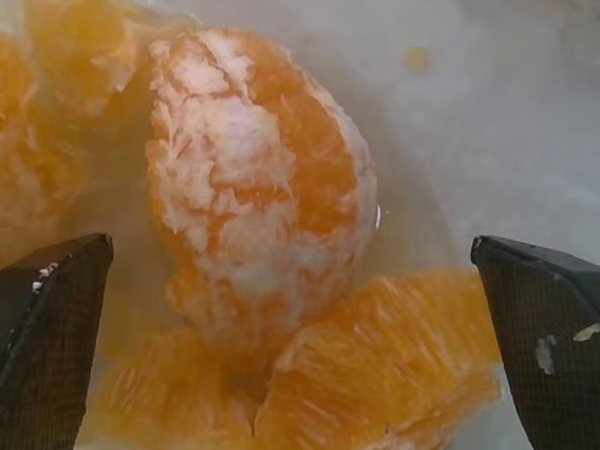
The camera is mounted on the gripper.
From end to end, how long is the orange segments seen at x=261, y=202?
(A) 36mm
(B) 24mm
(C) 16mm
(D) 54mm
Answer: D
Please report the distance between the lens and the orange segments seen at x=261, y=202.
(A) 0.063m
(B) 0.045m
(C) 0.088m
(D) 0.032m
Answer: C
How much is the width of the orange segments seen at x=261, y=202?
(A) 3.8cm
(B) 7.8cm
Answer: A
